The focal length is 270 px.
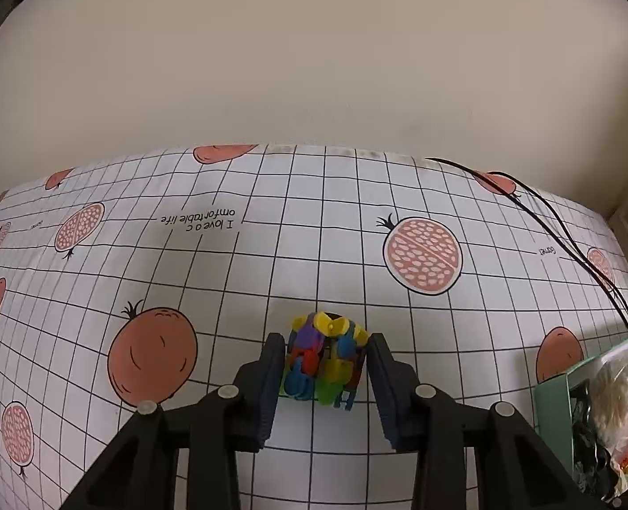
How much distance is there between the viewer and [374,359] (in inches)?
3.90

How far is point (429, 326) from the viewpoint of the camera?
6.01 inches

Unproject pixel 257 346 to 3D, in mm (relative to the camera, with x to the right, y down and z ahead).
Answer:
(-32, 51, 145)

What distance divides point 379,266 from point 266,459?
136 mm

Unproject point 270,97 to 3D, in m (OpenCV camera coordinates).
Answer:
(-0.048, -0.173, 0.261)

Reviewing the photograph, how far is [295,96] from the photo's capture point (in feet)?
0.852

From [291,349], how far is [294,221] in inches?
4.28

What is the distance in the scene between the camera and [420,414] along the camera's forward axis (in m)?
0.067

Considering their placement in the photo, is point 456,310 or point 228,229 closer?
point 456,310

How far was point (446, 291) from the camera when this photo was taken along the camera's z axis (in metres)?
0.167

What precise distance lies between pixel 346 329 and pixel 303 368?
0.025 metres

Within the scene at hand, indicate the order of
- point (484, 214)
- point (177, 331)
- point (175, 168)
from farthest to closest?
1. point (175, 168)
2. point (484, 214)
3. point (177, 331)

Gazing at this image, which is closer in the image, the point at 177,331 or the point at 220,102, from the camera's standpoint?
the point at 177,331

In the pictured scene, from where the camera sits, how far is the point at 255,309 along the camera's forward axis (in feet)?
0.518

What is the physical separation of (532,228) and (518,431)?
240mm

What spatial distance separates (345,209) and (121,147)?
336 mm

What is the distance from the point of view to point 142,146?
0.982 feet

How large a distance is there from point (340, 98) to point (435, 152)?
0.434 ft

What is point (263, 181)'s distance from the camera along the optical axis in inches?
8.88

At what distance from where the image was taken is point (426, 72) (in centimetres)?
21.8

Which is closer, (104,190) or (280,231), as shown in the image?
(280,231)

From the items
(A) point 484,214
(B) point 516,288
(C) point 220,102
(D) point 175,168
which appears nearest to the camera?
(B) point 516,288

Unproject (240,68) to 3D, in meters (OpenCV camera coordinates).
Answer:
(-0.078, -0.199, 0.232)
